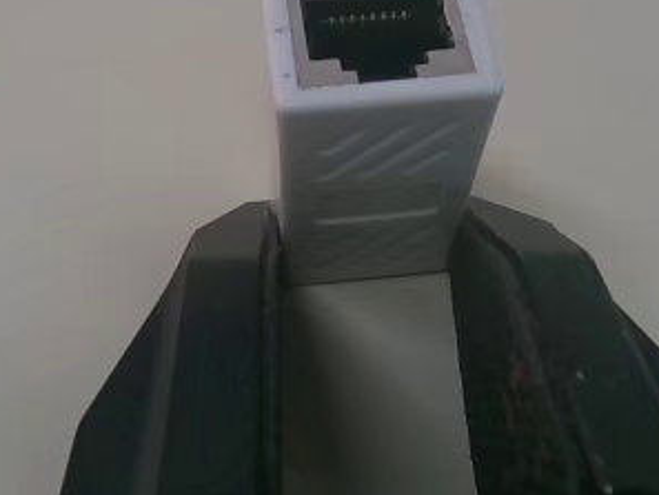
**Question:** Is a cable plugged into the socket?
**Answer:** No, the visible socket is empty.

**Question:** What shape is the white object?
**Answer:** Boxy

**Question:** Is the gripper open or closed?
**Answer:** The gripper is partly open, with an object between its fingers.

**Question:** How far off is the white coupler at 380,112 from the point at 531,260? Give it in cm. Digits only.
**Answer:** 1.9

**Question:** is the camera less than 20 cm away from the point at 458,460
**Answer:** Yes.

